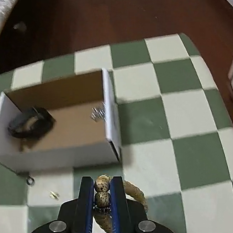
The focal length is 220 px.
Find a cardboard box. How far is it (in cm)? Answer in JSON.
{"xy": [52, 155], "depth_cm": 28.9}
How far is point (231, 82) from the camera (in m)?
0.670
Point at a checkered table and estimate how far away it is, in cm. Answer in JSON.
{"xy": [188, 155], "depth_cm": 29.9}
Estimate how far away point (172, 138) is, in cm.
31.7
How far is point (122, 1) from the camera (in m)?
1.331
